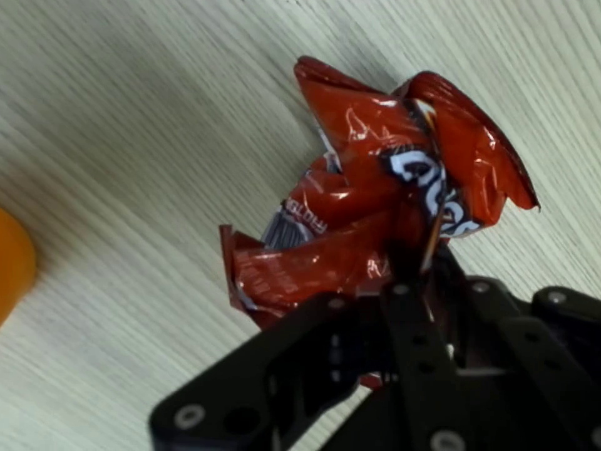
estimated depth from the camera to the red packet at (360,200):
6in.
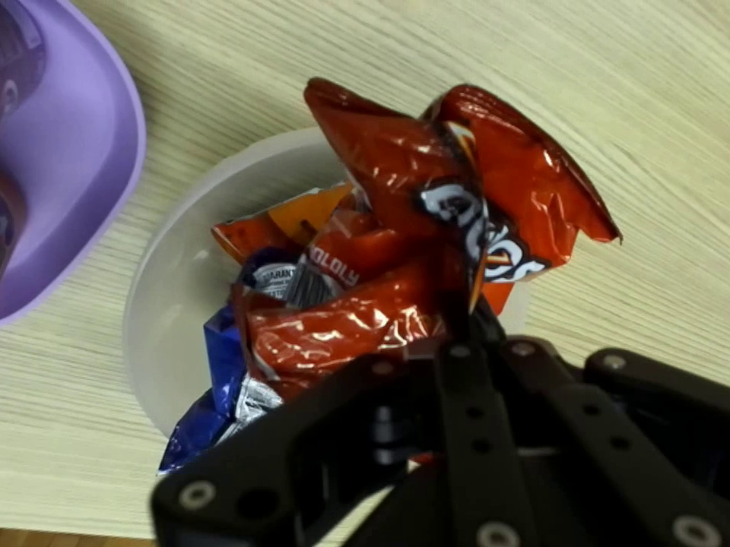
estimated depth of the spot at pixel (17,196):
10in.
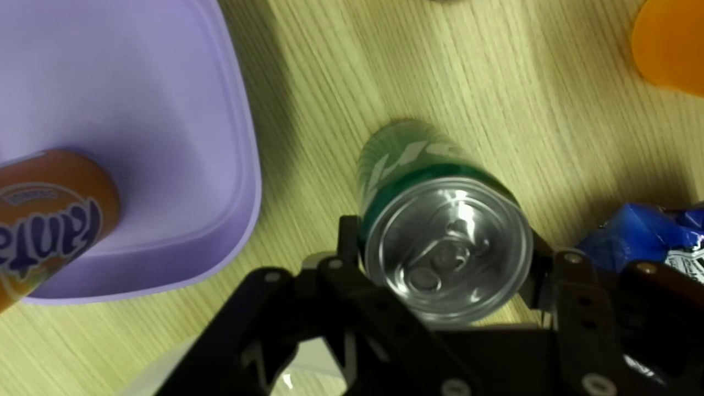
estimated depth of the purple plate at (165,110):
9in.
